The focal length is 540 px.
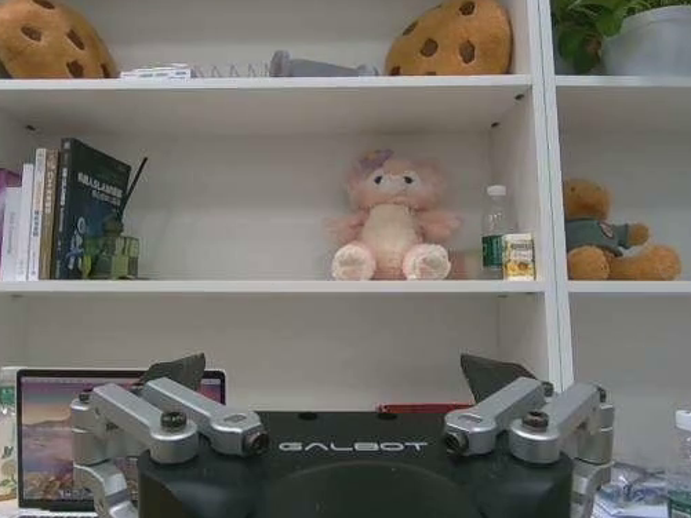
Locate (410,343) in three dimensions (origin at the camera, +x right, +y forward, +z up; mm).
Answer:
(127, 1096, -169)

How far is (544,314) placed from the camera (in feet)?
2.907

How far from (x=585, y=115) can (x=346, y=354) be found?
2.135 ft

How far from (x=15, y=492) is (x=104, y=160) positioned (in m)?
0.593

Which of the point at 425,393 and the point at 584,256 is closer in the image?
the point at 584,256

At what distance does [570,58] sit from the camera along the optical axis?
108.5 cm

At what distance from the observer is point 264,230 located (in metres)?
1.103

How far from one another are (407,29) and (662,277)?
2.161 ft

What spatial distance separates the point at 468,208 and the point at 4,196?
0.881 meters

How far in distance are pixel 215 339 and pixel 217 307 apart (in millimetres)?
63

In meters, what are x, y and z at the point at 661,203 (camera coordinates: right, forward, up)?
(0.650, 1.152, 0.116)

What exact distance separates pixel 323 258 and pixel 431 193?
0.250 meters

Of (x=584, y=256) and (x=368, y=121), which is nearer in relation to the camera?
(x=584, y=256)

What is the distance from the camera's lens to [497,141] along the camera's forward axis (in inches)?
43.21

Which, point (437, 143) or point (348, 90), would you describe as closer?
point (348, 90)

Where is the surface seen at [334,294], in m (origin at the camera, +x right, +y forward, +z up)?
(-0.020, 0.892, -0.058)

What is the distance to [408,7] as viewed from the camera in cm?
116.9

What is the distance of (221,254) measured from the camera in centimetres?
109.4

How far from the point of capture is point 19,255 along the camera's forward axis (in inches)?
35.10

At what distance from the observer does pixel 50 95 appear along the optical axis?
89.5cm

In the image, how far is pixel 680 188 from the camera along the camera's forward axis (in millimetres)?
1157
